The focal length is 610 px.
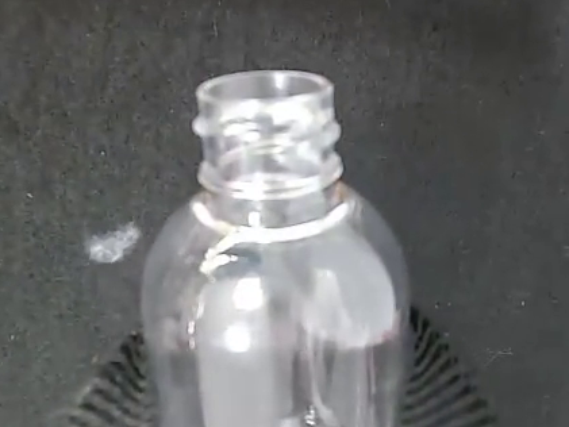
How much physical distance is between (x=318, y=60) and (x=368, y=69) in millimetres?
15

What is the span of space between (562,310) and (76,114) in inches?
6.50

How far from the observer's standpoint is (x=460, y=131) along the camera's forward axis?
0.19m

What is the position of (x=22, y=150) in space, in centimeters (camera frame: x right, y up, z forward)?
(-7.3, 1.8, 17.9)

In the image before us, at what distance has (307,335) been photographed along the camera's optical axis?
0.331 feet

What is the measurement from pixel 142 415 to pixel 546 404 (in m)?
0.16

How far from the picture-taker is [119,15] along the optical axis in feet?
0.57

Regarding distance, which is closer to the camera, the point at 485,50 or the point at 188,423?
the point at 188,423

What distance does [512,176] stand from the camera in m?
0.19

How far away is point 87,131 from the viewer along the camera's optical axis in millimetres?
179

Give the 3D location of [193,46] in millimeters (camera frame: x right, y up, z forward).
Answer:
(-25, 47, 176)

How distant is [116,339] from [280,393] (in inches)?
4.11

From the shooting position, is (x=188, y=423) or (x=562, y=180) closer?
(x=188, y=423)

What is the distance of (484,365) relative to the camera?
20.3 centimetres

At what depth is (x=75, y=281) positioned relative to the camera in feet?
0.61

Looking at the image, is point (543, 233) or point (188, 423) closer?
point (188, 423)

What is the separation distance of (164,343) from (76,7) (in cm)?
10.9

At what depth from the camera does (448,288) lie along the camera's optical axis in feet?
0.65

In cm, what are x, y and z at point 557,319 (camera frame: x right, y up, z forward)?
(9.2, -3.6, 20.2)

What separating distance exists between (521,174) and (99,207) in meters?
0.13

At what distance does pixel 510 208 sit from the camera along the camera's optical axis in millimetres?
192
